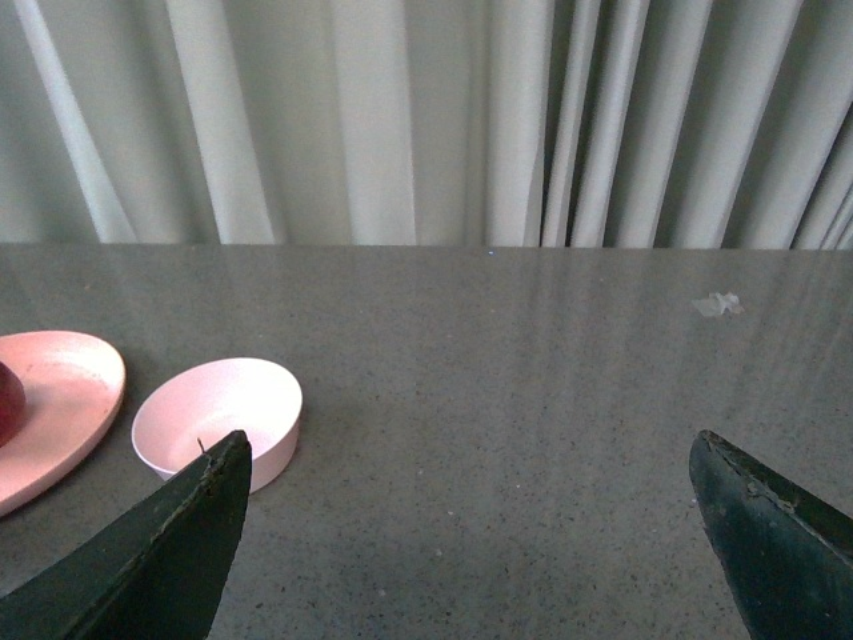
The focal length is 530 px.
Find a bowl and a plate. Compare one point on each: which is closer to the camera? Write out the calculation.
Bowl: pixel (249, 394), depth: about 43.8 cm
Plate: pixel (69, 372), depth: about 49.1 cm
Depths: 43.8 < 49.1
Closer: bowl
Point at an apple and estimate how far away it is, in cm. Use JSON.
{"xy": [13, 400], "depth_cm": 42.3}
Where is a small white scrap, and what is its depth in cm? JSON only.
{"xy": [715, 306], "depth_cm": 59.4}
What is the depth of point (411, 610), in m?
0.306
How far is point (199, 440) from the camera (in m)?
0.414
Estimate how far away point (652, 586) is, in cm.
31.6
